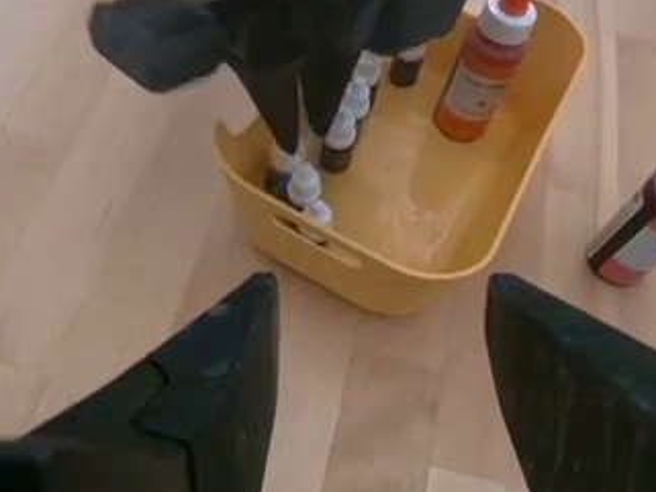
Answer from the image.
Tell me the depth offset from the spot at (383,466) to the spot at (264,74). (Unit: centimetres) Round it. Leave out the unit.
-4
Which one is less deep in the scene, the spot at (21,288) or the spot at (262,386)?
spot at (262,386)
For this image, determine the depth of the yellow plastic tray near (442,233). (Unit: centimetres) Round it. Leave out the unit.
38
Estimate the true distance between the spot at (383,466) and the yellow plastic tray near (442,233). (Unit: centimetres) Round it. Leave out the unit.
13
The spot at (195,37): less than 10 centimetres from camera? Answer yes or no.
No.
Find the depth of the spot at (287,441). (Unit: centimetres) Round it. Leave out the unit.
32
